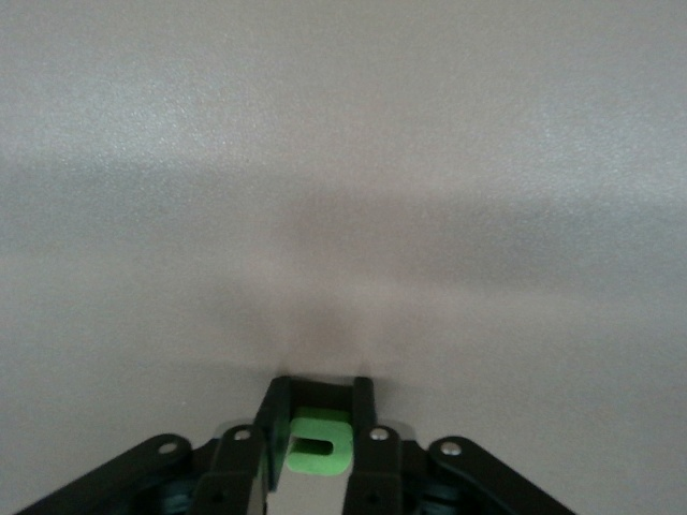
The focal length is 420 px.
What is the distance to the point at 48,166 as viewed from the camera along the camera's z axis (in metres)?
0.146

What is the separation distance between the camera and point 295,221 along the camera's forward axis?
14.5cm

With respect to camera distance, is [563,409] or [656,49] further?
[563,409]

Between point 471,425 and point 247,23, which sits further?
point 471,425

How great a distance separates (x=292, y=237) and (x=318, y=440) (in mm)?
76

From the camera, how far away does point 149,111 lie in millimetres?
141

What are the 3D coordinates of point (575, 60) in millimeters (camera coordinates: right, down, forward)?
(73, -64, 132)

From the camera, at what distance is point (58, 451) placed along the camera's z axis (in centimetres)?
16.5

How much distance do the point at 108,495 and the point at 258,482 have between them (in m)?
0.033

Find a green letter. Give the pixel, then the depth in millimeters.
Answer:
[318,443], 154 millimeters

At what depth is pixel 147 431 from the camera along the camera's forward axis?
162mm

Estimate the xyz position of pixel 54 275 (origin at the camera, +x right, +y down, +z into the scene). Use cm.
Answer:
(-10.9, 0.5, 15.3)

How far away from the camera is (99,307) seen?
15.4cm

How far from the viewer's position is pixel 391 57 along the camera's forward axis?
0.134 m

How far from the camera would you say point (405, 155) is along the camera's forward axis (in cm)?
13.9

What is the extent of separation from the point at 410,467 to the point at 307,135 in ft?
0.348

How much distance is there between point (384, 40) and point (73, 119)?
0.110 m
